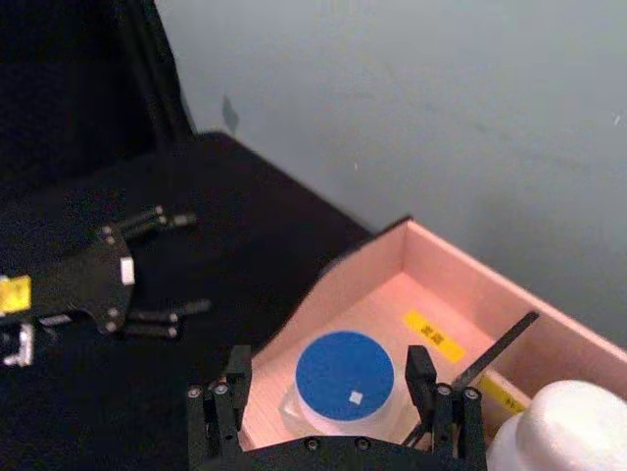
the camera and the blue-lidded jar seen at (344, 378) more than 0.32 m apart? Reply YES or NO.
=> NO
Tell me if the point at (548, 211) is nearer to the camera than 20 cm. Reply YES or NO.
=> NO
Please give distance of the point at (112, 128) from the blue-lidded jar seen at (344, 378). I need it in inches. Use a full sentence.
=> The 3D distance between the point at (112, 128) and the blue-lidded jar seen at (344, 378) comes to 31 in.
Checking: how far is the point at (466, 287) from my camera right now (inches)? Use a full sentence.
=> In camera coordinates, the point at (466, 287) has a depth of 11 in.
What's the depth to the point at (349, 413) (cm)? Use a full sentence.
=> Measured from the camera, the point at (349, 413) is 19 cm away.
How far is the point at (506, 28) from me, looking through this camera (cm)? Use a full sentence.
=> Relative to the camera, the point at (506, 28) sits at a depth of 26 cm.
